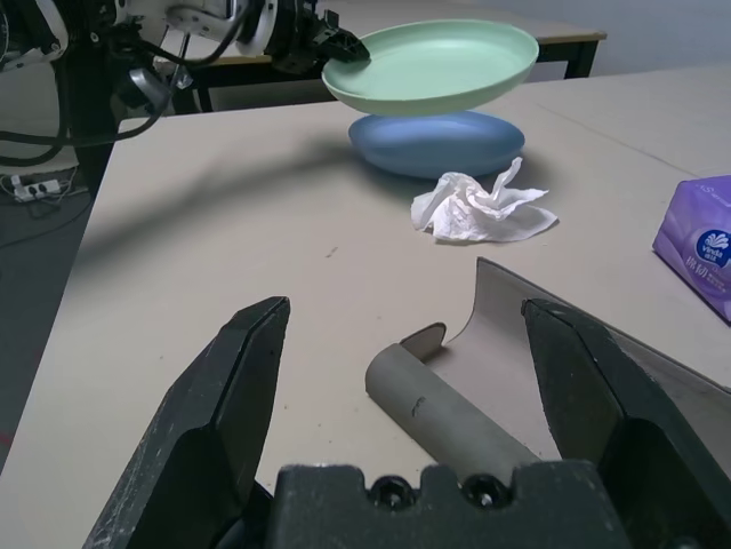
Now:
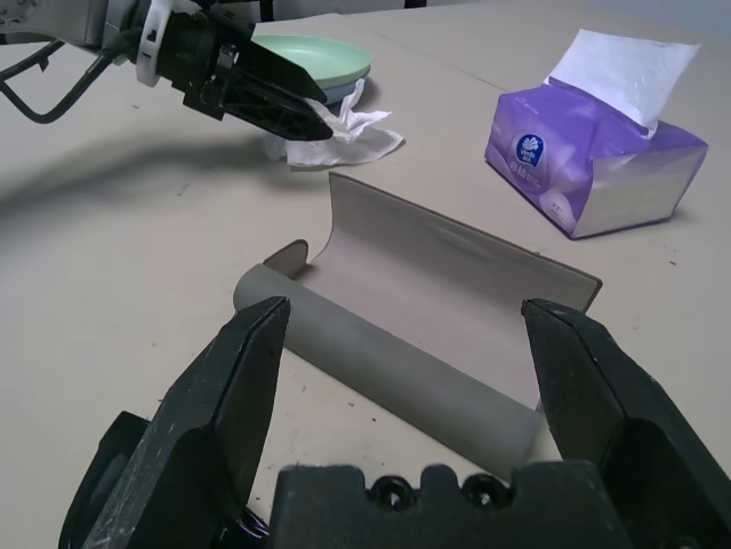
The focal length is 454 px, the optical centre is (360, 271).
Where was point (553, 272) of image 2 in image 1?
out of view
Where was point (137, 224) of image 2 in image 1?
[288, 282]
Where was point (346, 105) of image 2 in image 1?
[500, 183]
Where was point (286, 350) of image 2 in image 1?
[409, 437]
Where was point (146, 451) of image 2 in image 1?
on the gripper
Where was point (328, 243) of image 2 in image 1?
[466, 326]
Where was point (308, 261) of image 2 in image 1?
[444, 343]
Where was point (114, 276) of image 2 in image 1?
hidden
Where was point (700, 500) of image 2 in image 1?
on the gripper
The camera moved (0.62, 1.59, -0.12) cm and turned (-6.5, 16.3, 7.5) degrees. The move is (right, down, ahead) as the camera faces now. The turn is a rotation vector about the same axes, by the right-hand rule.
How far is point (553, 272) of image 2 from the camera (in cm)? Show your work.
Same point in image 1: out of view, so can't triangulate
Depth: about 21.2 cm
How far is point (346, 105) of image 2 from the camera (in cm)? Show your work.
Same point in image 1: (500, 183)
Lens distortion: small
Corrected for the turn = (500, 183) rotated by (6.5, -16.3, -7.5) degrees = (353, 124)
Disparity in y = 124 - 105 = 19 px
Pixels from centre = 124 - 271 = -147 px
Depth = (focal length * move down - pixels from centre * move ahead) / disparity = (454 * 1.59 - (-147) * (-0.12)) / 19 = (721.86 - 17.64) / 19 = 704.22 / 19 = 37.1 cm
